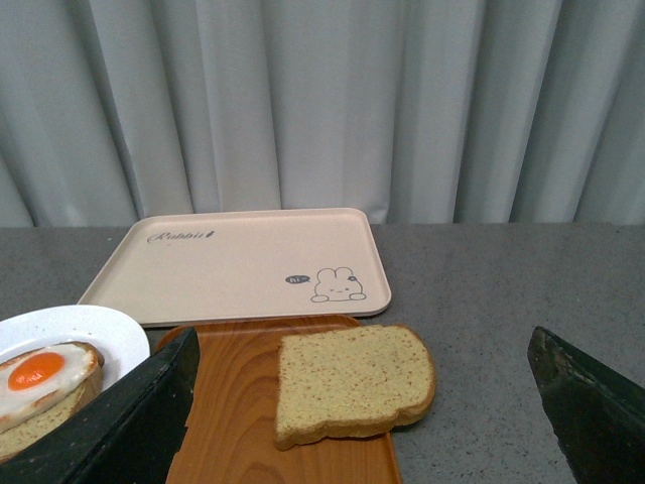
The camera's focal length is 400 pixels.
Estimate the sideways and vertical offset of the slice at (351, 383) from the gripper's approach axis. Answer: right: 0.6 inches, then down: 8.4 inches
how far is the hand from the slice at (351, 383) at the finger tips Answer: ~10.7 inches
